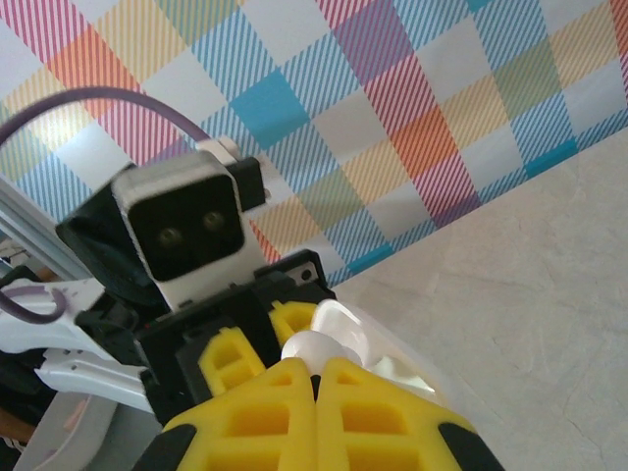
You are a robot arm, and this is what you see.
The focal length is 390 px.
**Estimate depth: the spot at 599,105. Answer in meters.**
0.609 m.

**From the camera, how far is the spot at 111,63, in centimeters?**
51.9 cm.

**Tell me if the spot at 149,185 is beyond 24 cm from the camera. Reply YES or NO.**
NO.

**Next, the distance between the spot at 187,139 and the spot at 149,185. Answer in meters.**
0.479 m.

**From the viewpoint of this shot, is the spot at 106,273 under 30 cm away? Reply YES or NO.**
YES.

